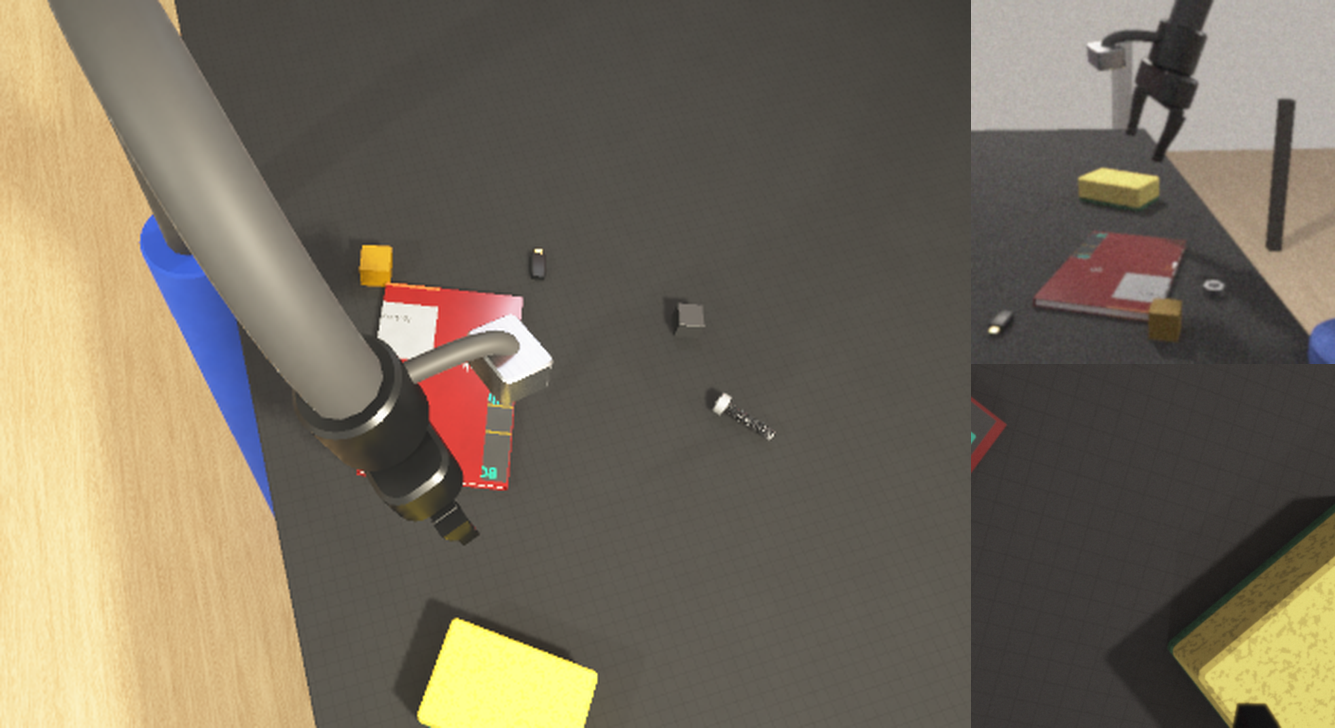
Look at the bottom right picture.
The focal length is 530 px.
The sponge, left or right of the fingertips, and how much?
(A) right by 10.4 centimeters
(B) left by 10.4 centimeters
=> A
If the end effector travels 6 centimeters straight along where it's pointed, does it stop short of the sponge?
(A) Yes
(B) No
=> A
